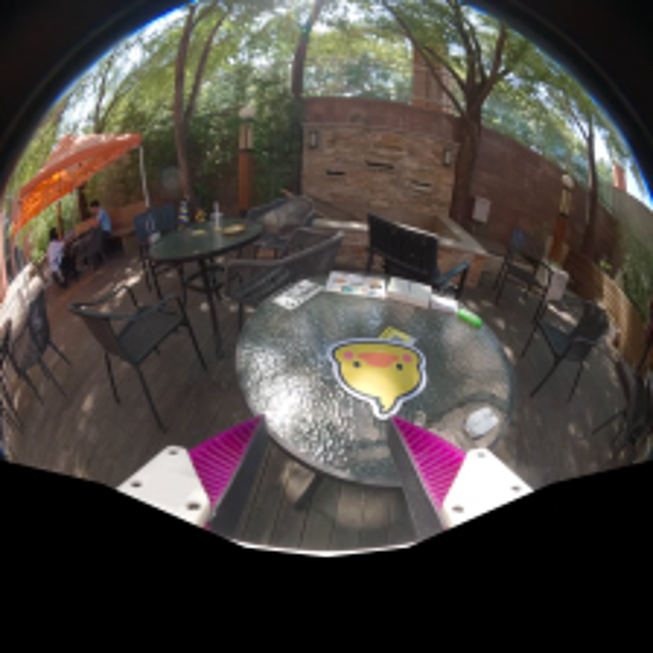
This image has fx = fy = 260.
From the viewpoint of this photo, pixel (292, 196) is 234.5 centimetres away.
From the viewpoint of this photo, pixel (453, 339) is 69.8 centimetres away.
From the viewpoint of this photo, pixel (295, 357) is 60.6 centimetres away.
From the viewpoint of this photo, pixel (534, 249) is 214.7 centimetres away.
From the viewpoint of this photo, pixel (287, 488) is 96.8 centimetres away.
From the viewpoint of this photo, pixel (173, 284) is 243.3 centimetres away.
